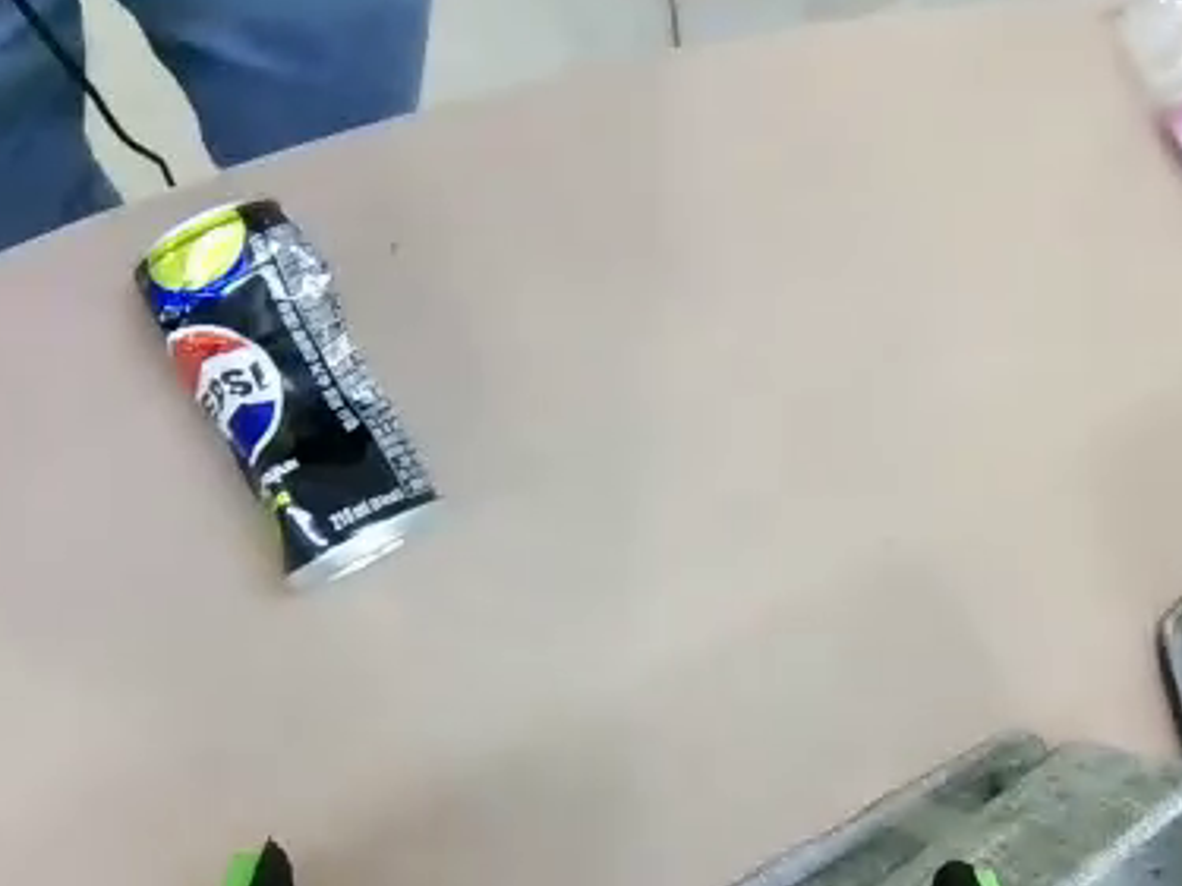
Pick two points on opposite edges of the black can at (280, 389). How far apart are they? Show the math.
Physical span ≈ 4.6 cm
Endpoints: (213, 423), (358, 352)
Span in pixels = √((358 - 213)² + (423 - 352)²) = 161 px
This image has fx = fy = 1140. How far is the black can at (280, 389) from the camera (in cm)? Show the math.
Distance from the camera = focal length · physical span / span in pixels = 1140 · 4.6 / 161 = 32.6 cm
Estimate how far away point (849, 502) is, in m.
0.405
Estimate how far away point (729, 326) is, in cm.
39.9
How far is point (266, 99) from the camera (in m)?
0.564
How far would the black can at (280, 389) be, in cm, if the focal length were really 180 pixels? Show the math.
Distance from the camera = focal length · physical span / span in pixels = 180 · 4.6 / 161 = 5.1 cm
